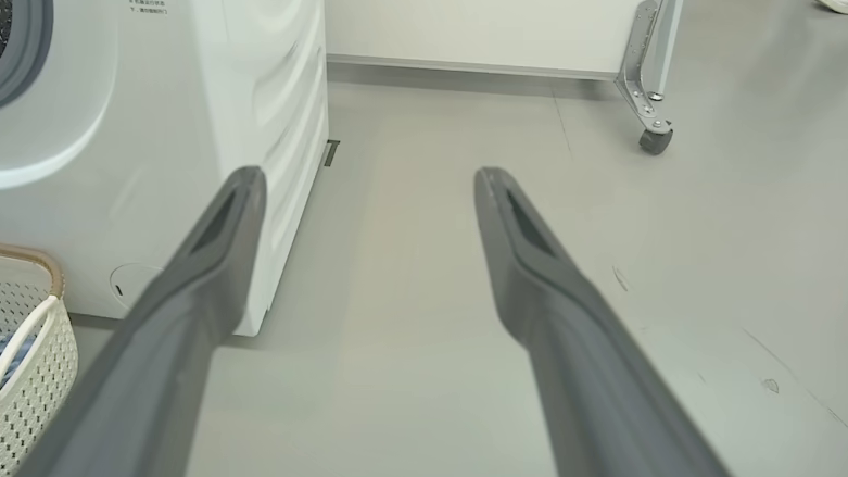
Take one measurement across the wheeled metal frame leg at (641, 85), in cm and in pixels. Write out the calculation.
Real size ≈ 26.0 cm
Edges: (635, 20), (649, 152)
Apparent size = √((649 − 635)² + (152 − 20)²) = 133 px
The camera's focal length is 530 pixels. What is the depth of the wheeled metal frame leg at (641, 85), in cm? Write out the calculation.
Distance from the camera = focal length × real size ÷ apparent size = 530 × 26.0 ÷ 133 = 103.6 cm
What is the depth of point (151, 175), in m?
0.501
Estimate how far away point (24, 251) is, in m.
0.586
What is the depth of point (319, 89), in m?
0.886
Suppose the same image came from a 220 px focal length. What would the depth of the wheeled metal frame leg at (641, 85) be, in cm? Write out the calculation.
Distance from the camera = focal length × real size ÷ apparent size = 220 × 26.0 ÷ 133 = 43.0 cm
